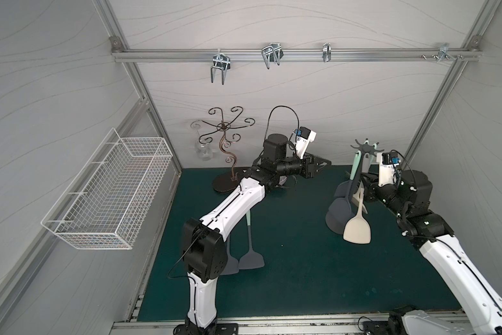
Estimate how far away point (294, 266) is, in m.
0.899
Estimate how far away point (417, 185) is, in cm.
51.3
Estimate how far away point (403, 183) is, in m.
0.545
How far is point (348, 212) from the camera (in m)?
0.873
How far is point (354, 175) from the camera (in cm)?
78.6
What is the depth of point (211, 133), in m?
0.899
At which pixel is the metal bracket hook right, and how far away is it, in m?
(444, 49), 0.779 m
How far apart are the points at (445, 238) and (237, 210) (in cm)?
45.5
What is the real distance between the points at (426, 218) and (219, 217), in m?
0.471
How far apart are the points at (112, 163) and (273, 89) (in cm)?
61.6
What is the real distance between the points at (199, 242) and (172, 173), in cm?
80.0
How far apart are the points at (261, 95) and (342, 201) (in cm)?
53.8
